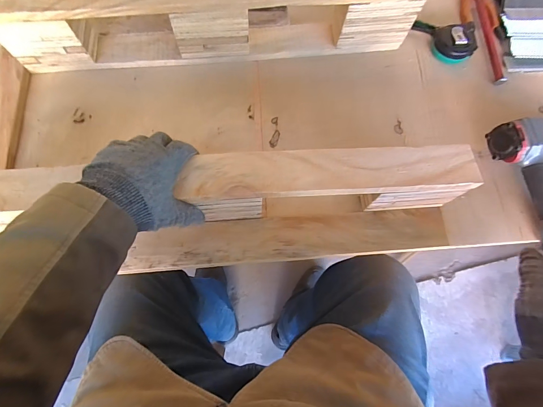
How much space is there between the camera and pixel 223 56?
21.75 inches

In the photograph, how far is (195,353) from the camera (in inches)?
19.58

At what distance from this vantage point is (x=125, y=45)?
0.554m

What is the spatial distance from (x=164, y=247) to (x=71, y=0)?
14.64 inches

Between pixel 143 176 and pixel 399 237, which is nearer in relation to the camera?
pixel 143 176

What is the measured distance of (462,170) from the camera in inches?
15.88

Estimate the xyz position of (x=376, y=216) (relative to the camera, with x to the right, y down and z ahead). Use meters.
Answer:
(0.156, 0.020, 0.484)

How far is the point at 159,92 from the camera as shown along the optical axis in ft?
1.771

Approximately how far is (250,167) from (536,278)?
1.127 ft

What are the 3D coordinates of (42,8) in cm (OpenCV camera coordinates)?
(-31.8, -27.0, 43.0)

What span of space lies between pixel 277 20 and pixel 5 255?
54.8 cm

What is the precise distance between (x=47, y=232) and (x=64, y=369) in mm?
121

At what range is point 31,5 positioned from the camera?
1.411 feet

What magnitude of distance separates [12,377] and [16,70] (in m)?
0.524

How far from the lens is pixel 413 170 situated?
0.401 m

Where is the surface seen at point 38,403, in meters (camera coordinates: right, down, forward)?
(-0.186, 0.159, 0.247)

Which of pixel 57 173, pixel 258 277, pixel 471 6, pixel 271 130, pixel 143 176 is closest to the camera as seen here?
pixel 143 176

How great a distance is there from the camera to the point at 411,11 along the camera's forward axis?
19.81 inches

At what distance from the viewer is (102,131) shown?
1.692 ft

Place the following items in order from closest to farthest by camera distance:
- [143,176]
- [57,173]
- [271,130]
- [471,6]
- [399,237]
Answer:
[143,176]
[57,173]
[399,237]
[271,130]
[471,6]

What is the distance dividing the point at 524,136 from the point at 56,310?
0.606m

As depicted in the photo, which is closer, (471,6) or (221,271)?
(471,6)
